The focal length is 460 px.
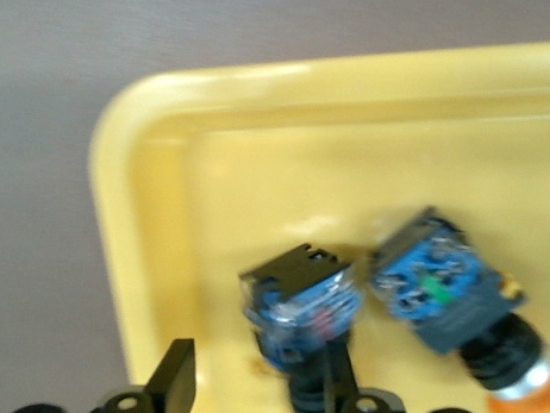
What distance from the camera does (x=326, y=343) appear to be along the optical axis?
0.500 feet

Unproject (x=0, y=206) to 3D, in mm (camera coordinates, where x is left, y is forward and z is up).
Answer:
(127, 217, 0)

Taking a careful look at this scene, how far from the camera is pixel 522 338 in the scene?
0.508 feet

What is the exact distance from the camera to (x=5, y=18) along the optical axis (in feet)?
0.625

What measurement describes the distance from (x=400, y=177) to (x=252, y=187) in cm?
5.9

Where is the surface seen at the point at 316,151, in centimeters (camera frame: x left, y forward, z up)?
(-1.6, 17.9, 2.1)

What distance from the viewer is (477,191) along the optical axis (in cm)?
17.1

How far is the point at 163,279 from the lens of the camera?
194 millimetres

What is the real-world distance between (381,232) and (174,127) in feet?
0.297

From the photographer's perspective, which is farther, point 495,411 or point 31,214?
point 31,214

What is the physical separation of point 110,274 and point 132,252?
0.139 ft

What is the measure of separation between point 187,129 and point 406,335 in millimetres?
124

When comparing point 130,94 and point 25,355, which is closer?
point 130,94

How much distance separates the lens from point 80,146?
200mm

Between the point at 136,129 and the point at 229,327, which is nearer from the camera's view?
the point at 136,129

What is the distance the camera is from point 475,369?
0.528ft

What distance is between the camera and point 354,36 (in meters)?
0.165
